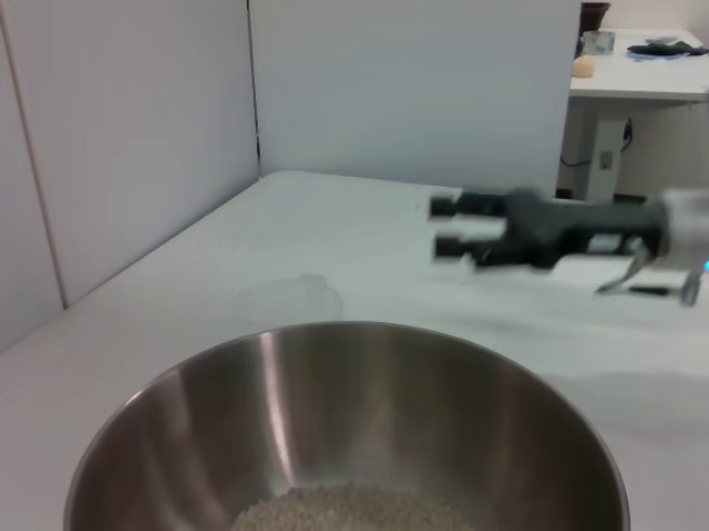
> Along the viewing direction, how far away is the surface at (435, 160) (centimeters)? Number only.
85.8
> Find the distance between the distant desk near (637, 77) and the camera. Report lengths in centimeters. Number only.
161.6
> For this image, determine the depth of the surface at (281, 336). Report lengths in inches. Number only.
14.6
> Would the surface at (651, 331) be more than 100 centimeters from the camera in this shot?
No
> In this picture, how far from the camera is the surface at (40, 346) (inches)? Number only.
20.6
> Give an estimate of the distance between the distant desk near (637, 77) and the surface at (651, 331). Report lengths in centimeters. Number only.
127.8
